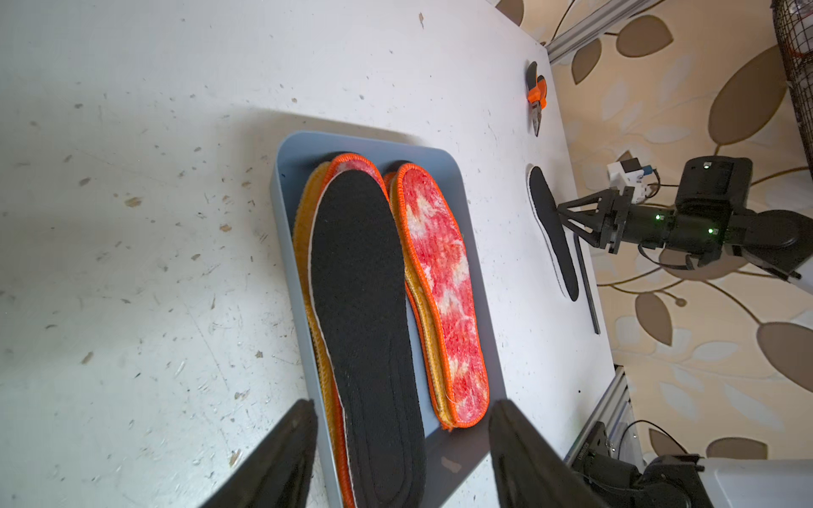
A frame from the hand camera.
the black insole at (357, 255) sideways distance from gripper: Left 3.4 centimetres.
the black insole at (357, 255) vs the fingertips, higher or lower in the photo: Higher.
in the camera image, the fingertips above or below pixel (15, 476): Above.
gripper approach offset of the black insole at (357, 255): 11.6 centimetres.
